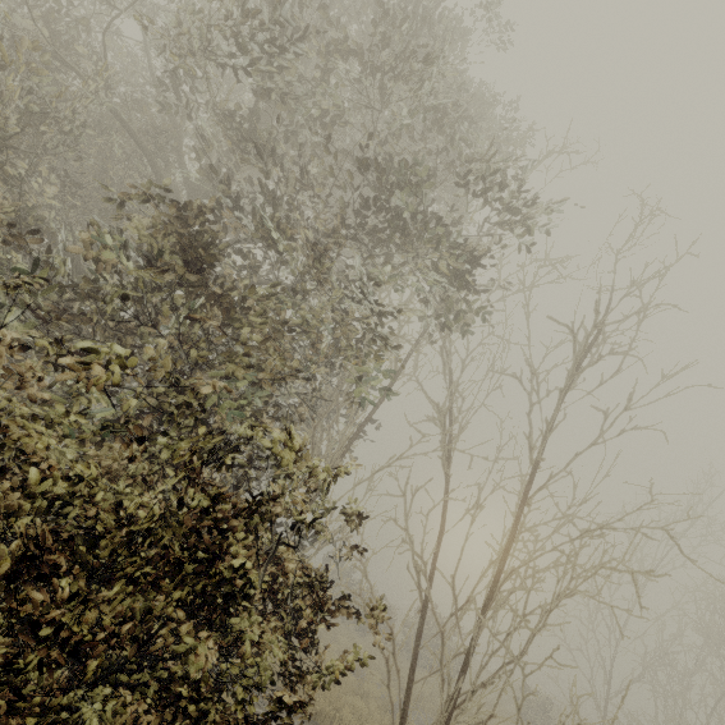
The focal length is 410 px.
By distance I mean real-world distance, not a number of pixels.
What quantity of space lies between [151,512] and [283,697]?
4.31 feet

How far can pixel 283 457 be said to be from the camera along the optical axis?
2349 millimetres

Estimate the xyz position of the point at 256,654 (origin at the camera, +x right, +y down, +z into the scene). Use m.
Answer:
(-0.93, 2.54, 3.50)

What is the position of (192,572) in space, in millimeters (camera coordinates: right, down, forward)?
(-958, 1181, 2269)

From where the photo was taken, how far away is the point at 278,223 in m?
5.92

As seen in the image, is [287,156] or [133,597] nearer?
[133,597]

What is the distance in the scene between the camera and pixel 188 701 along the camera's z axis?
2376 mm

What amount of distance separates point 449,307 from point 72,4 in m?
9.28

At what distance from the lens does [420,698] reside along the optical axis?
57.9 feet

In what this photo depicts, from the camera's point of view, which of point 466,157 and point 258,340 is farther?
point 466,157

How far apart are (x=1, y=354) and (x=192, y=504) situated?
5.26 ft

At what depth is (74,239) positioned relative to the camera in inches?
323

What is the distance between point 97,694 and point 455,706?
5188 mm

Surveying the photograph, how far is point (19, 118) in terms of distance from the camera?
21.1 feet

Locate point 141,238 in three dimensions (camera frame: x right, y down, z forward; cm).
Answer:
(-259, -145, 482)

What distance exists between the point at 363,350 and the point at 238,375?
2069mm

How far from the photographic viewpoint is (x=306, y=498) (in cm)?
235

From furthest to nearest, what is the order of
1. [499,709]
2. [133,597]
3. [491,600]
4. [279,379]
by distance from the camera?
1. [499,709]
2. [491,600]
3. [279,379]
4. [133,597]

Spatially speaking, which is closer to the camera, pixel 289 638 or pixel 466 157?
pixel 289 638

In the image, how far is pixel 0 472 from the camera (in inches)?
81.8

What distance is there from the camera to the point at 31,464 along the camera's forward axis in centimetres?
242

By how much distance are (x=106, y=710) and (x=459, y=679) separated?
5121mm

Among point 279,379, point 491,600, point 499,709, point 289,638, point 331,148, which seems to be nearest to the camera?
point 289,638
